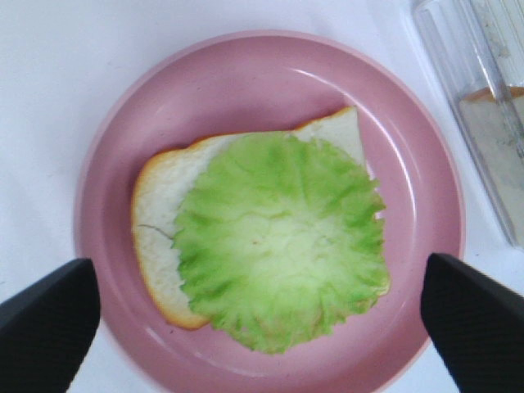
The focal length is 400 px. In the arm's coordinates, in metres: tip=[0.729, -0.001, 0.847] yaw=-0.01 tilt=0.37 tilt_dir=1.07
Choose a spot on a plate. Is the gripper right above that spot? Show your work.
Plate: pixel (250, 81)
Where the gripper would land: (225, 234)
Offset right in the image ≈ 0.015 m
Offset up in the image ≈ 0.082 m
Image right, in the arm's axes = (cos(yaw), sin(yaw)) = (cos(-0.01), sin(-0.01)) = (1.000, -0.010)
Image up, in the arm's axes = (-sin(yaw), cos(yaw)) = (0.010, 1.000)
Move = offset right × image right + offset up × image up = 0.015 × (1.000, -0.010) + 0.082 × (0.010, 1.000) = (0.016, 0.082) m
Goal = tip + move = (0.729, -0.001) + (0.016, 0.082) = (0.745, 0.081) m
Length of the move = √(0.016² + 0.082²) = 0.084 m
Lined up (within 0.02 m)? 0.084 ≥ 0.02, so no
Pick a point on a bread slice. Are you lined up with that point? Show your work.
Bread slice: pixel (166, 178)
Where the gripper would land: (225, 234)
Offset right in the image ≈ -0.030 m
Offset up in the image ≈ 0.028 m
Image right, in the arm's axes = (cos(yaw), sin(yaw)) = (cos(-0.01), sin(-0.01)) = (1.000, -0.010)
Image up, in the arm's axes = (-sin(yaw), cos(yaw)) = (0.010, 1.000)
Move = offset right × image right + offset up × image up = -0.030 × (1.000, -0.010) + 0.028 × (0.010, 1.000) = (-0.030, 0.028) m
Goal = tip + move = (0.729, -0.001) + (-0.030, 0.028) = (0.699, 0.027) m
Length of the move = √((-0.030)² + 0.028²) = 0.041 m
Lined up (within 0.02 m)? 0.041 ≥ 0.02, so no
